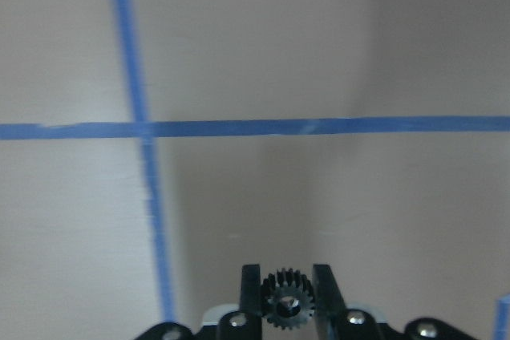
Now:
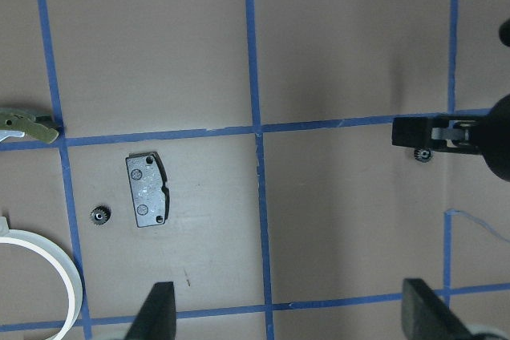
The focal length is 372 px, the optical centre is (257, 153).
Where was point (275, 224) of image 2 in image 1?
[182, 300]
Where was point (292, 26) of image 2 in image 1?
out of view
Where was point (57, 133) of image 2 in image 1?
out of view
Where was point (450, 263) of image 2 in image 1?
out of view
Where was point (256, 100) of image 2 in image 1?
[140, 73]
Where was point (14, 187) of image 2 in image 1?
out of view
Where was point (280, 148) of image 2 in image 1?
[189, 168]
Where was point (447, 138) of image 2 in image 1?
moved
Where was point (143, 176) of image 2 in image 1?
out of view
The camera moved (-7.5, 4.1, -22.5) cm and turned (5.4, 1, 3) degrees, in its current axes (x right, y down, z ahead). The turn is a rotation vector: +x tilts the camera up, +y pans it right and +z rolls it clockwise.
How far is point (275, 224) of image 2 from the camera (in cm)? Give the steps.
In image 1: (182, 300)
Lens distortion: small
With the camera's turn undone = (182, 300) rotated by (-5.4, -1, -3) degrees = (181, 347)
Parallax in y = 347 - 224 = 123 px
Pixels from centre = 347 - 153 = 194 px
Depth = (focal length * move down - pixels from centre * move ahead) / parallax = (372 * 4.1 - 194 * (-22.5)) / 123 = (1525.2 - (-4365)) / 123 = 5890.2 / 123 = 47.9 cm
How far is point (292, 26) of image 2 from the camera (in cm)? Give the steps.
In image 1: out of view, so can't triangulate
Depth: about 44.1 cm
